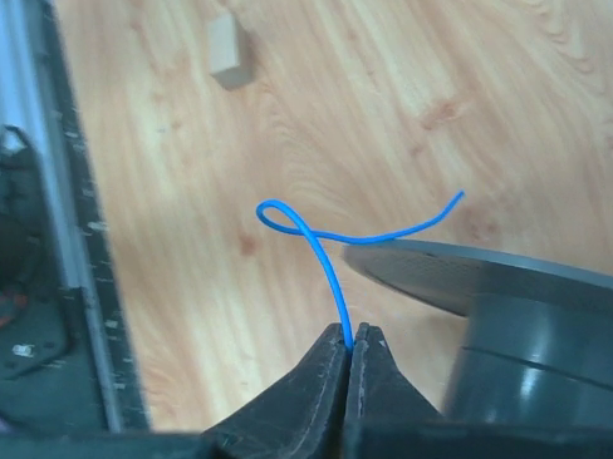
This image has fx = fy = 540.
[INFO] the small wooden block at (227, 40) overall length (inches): 2
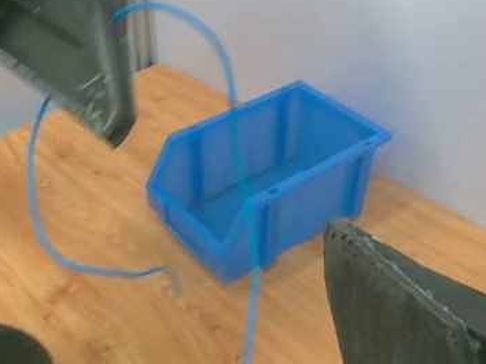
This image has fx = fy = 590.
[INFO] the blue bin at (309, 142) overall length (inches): 10
